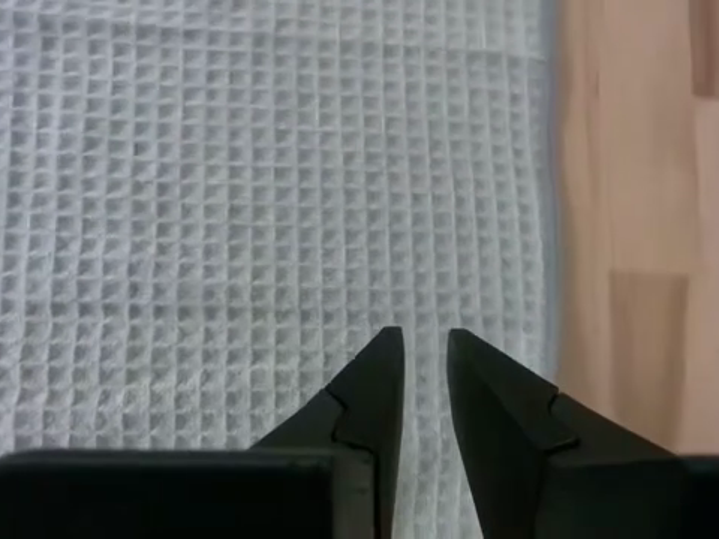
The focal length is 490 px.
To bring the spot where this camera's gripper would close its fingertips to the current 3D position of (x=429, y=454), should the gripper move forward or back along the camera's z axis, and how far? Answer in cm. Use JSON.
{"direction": "forward", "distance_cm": 4.7}

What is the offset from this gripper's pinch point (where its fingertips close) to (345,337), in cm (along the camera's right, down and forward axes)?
(-2.0, 0.2, 4.9)

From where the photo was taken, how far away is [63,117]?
6.28 inches

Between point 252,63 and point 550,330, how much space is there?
13.6 cm

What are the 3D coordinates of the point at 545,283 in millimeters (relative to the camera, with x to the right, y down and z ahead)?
(65, 5, 165)

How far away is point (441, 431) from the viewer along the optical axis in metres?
0.157

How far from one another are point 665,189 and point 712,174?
0.021m

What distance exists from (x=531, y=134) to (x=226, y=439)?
0.145 meters

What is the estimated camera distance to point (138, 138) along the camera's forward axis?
160mm

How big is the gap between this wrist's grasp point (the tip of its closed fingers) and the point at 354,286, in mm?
56

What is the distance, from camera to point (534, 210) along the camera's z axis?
0.552 ft

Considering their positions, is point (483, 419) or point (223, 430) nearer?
point (483, 419)

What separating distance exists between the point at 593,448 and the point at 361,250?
4.42 inches

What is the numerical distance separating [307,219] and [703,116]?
6.10 inches

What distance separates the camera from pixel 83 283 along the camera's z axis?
154 mm

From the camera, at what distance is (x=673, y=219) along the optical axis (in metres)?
0.172

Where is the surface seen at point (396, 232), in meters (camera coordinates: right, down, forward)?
(0.013, -0.012, 0.163)

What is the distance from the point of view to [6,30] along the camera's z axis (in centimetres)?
16.1

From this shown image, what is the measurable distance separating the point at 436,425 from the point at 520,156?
9.8 cm

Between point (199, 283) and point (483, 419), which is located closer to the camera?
point (483, 419)

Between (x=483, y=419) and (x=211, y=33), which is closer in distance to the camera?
(x=483, y=419)

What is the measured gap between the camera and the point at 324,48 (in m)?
0.169

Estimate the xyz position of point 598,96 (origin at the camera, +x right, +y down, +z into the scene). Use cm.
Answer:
(8.9, -6.4, 17.6)

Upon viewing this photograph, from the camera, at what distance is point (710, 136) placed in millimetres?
177

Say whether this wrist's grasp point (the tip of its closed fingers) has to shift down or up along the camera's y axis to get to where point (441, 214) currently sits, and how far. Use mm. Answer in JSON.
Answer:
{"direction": "up", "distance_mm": 39}
